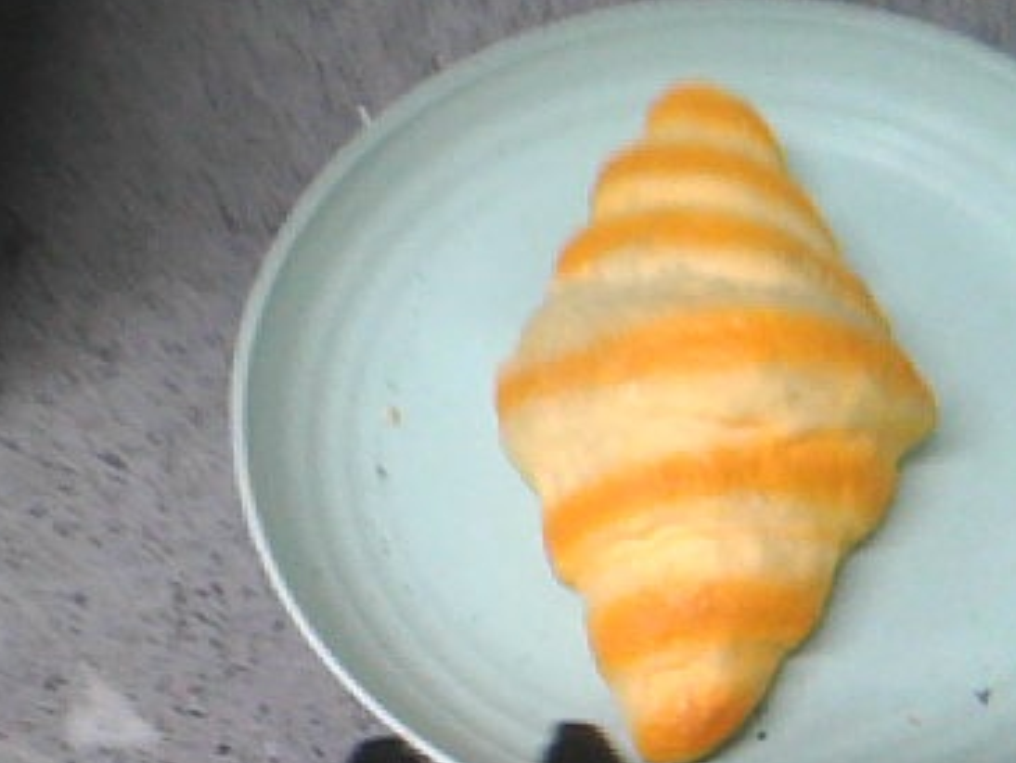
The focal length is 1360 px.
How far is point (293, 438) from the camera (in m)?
0.29
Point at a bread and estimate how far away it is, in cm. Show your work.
Location: (713, 405)
Endpoints: (545, 510), (877, 307)
Apparent size = √((877 − 545)² + (510 − 307)²) = 389 px
Physical size ≈ 7.5 cm
Distance from the camera = focal length × physical size / apparent size = 1360 × 7.5 / 389 = 26.2 cm
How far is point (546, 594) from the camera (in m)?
0.28
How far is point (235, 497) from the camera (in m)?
0.30
